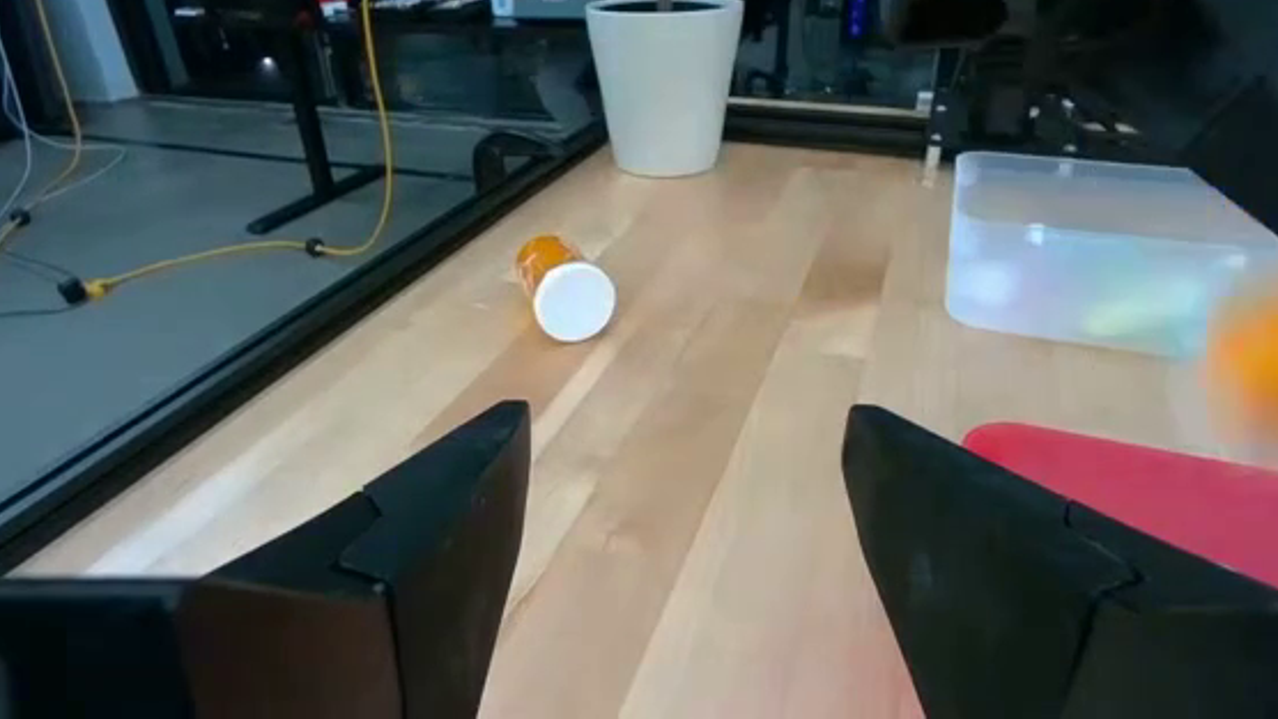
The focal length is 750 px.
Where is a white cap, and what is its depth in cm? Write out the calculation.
Pixel: (575, 297)
Edge pixels: (534, 302), (614, 302)
Apparent span = 614 − 534 = 80 px
True span ≈ 4.4 cm
Depth = focal length × true span ÷ apparent span = 750 × 4.4 ÷ 80 = 41.3 cm
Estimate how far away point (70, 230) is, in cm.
260.8
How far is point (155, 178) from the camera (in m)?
3.079
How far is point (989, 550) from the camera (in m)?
0.071
